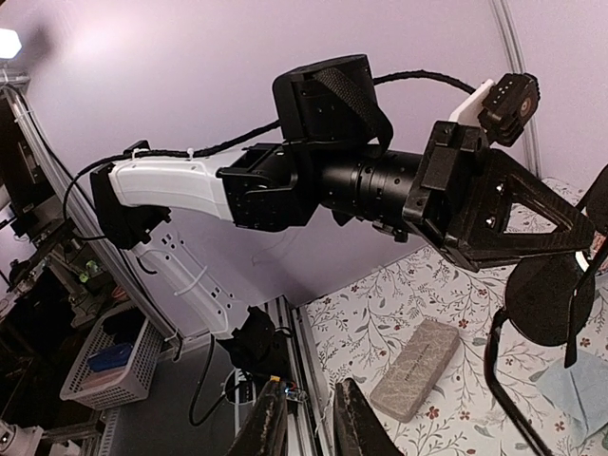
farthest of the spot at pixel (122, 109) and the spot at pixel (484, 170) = spot at pixel (122, 109)
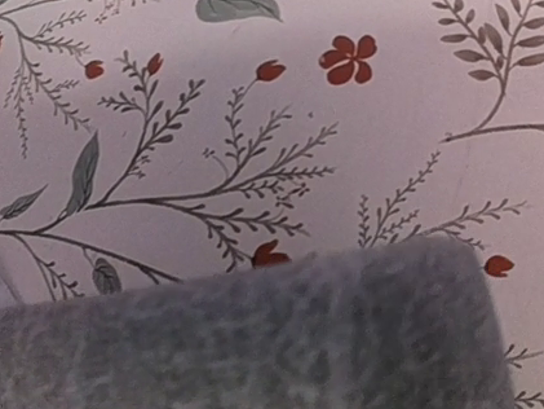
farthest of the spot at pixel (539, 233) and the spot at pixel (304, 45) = spot at pixel (304, 45)
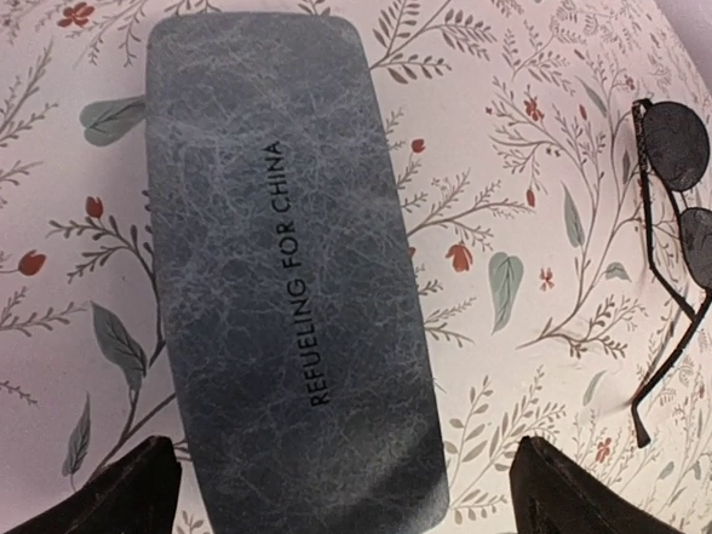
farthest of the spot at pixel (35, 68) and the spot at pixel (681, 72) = spot at pixel (681, 72)
